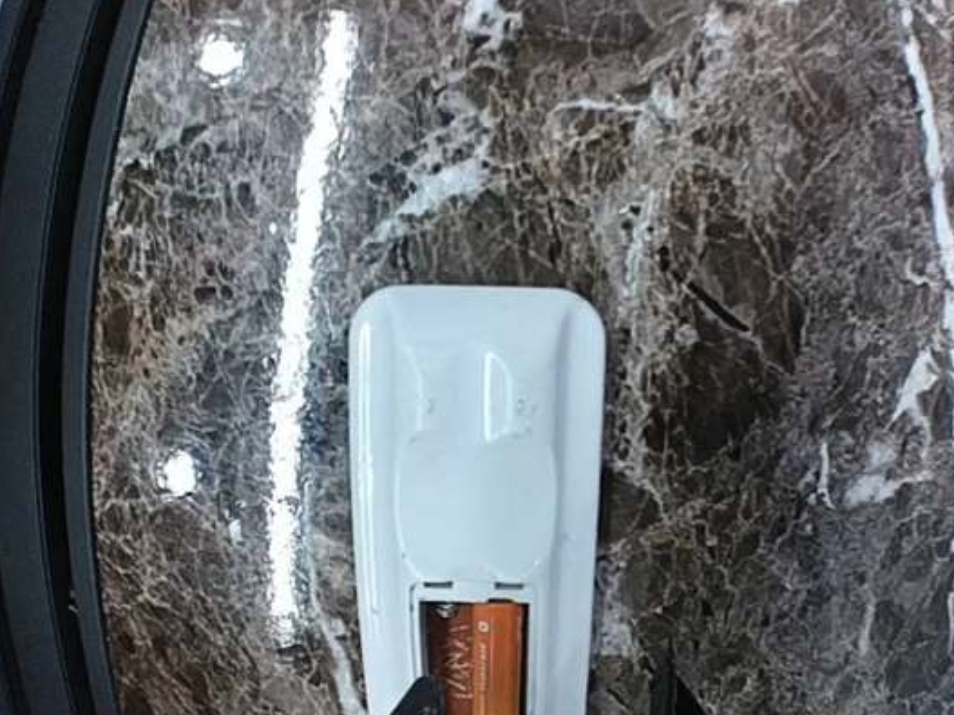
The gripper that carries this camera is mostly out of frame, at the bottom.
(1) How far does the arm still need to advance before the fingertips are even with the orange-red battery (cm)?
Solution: 1.8 centimeters.
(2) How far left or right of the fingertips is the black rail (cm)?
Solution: 12.9 centimeters left.
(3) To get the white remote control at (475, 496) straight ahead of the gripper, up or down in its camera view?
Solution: Up.
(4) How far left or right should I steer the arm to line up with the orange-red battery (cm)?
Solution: 1.1 centimeters left.
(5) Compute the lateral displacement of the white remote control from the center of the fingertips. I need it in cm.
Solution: 1.3 centimeters left.
